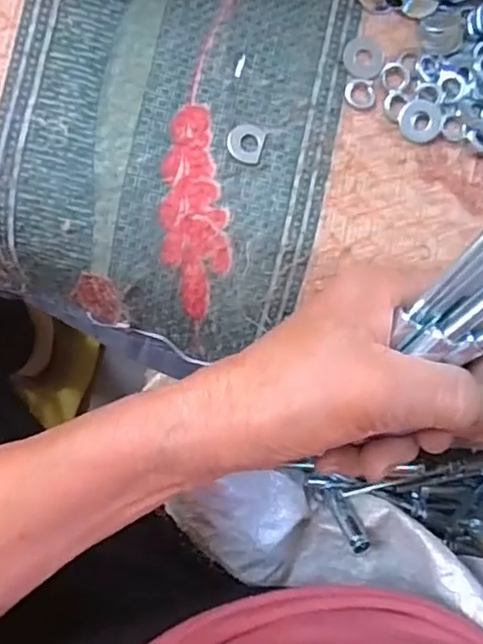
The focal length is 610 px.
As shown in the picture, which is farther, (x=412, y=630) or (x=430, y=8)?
(x=412, y=630)

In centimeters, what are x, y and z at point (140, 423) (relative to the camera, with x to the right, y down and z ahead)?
(-3.7, 3.7, 22.5)

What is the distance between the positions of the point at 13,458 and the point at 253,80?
184 mm

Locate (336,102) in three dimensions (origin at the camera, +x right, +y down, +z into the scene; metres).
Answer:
(0.043, -0.098, 0.265)

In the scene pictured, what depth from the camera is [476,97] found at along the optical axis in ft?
0.877

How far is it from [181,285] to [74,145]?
0.074m

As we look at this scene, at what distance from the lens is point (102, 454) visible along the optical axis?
223 mm

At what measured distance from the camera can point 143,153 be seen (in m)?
0.254

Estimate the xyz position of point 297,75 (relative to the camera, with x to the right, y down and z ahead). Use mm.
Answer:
(25, -109, 263)

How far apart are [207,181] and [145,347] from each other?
0.324ft

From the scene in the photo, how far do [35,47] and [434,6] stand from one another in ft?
0.577

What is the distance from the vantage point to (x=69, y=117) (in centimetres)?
25.2

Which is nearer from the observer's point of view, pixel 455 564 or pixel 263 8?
pixel 263 8

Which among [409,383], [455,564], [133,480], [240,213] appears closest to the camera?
[409,383]

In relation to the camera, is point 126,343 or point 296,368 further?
point 126,343

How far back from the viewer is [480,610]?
14.08 inches

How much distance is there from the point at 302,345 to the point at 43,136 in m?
0.137

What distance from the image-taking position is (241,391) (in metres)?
0.221

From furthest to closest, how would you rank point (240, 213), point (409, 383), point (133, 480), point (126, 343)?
point (126, 343), point (240, 213), point (133, 480), point (409, 383)

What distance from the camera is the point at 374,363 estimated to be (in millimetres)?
210

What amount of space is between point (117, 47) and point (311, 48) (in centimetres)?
8.4

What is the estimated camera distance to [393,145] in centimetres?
26.8

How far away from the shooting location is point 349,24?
0.265 m
